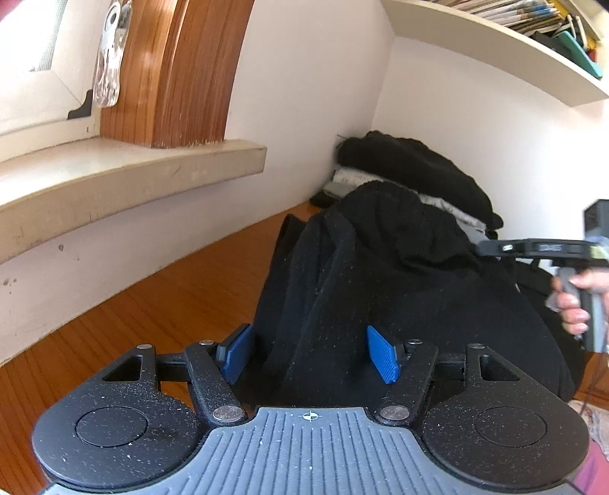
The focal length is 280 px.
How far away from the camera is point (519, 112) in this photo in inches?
20.79

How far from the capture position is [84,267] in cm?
19.2

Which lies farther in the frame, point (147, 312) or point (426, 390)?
point (147, 312)

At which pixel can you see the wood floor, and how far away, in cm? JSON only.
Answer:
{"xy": [171, 305], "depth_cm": 21.1}

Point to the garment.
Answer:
(400,305)

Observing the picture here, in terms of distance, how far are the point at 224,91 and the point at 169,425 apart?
25.9 cm

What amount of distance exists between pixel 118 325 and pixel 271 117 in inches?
12.04

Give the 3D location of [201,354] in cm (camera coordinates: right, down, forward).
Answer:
(-3.7, 3.2, 8.9)

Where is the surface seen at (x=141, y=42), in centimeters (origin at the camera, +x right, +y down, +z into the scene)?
(-13.5, -17.2, 14.5)

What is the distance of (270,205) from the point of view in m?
0.423

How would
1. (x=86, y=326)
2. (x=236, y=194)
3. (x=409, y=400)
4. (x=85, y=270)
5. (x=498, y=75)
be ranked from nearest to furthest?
(x=409, y=400) → (x=86, y=326) → (x=85, y=270) → (x=236, y=194) → (x=498, y=75)

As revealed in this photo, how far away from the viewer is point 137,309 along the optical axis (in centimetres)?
19.4

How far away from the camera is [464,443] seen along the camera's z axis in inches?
1.83

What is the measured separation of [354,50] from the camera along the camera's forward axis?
0.444 metres

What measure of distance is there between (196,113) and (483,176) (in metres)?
0.713

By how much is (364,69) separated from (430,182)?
28.7 centimetres

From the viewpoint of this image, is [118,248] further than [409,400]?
Yes

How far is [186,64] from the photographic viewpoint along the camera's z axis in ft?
0.546

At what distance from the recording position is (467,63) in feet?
1.754
